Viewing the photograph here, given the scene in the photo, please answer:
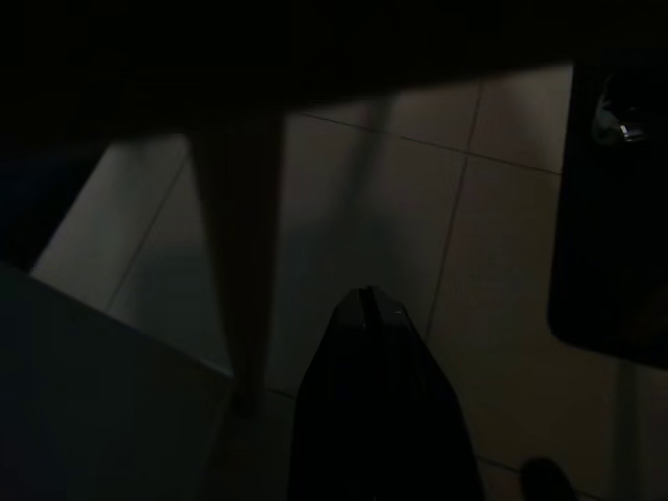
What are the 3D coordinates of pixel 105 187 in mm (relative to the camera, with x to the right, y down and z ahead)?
(-464, -133, 841)

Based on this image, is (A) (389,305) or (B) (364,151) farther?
(B) (364,151)

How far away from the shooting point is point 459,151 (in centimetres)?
85.6

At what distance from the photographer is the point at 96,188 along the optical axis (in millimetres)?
841

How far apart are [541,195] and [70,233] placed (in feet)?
3.047

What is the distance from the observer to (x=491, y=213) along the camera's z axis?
2.626 ft

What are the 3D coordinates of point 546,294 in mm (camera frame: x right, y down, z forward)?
(382, 76, 739)

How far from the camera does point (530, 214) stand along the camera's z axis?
2.613 feet

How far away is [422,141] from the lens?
869 millimetres

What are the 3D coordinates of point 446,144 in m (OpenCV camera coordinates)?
(0.236, -0.225, 0.865)

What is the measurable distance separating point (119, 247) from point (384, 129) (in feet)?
1.924

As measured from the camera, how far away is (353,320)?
3.38 inches

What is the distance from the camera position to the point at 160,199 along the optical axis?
0.838 meters

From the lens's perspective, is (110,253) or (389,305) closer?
(389,305)

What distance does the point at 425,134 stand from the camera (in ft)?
2.876

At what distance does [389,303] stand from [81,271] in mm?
851

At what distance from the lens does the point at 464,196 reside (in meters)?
0.816

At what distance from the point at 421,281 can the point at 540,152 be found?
1.253 feet

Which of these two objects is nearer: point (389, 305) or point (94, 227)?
point (389, 305)

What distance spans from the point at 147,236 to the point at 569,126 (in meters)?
0.894

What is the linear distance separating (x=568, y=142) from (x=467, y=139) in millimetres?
208
